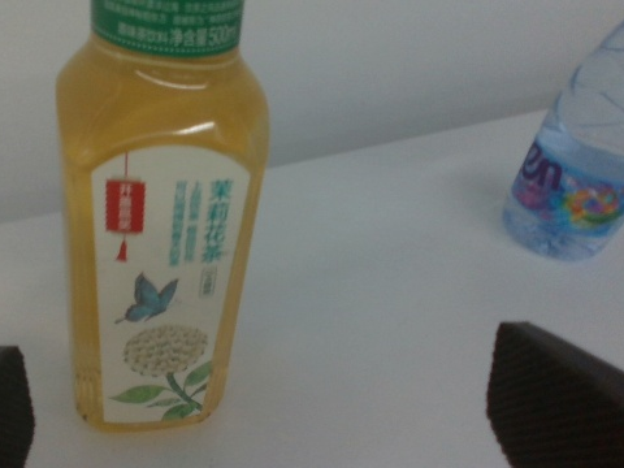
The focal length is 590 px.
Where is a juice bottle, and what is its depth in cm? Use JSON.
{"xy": [164, 247], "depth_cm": 17.4}
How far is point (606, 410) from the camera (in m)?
0.084
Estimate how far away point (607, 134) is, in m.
0.324
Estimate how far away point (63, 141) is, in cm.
16.3
